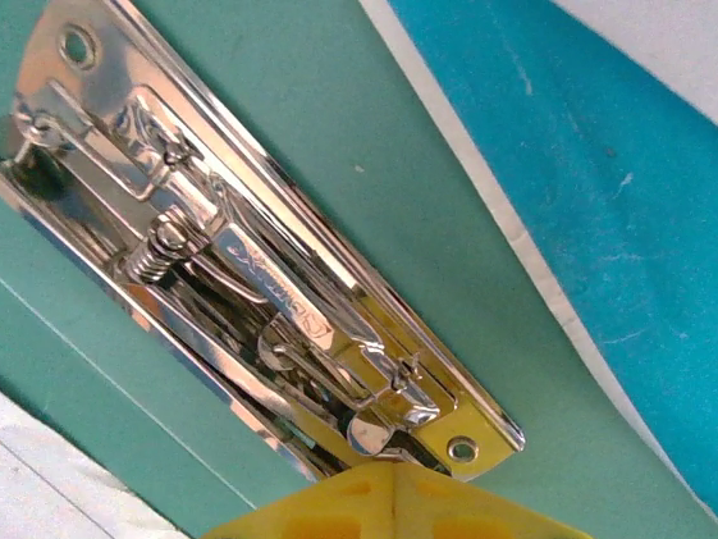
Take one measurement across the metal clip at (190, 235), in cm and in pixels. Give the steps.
True size: about 8.2 cm
Edges: (26, 56), (393, 458)
Size in pixels = sqrt((393 - 26)^2 + (458 - 56)^2) = 544 px
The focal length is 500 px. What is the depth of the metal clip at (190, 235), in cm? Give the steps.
Distance = focal length * true size / size in pixels = 500 * 8.2 / 544 = 7.5 cm
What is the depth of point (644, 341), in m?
0.075
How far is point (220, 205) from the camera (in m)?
0.074
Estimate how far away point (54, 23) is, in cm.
6.7
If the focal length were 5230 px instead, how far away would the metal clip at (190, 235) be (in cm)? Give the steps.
Distance = focal length * true size / size in pixels = 5230 * 8.2 / 544 = 78.8 cm
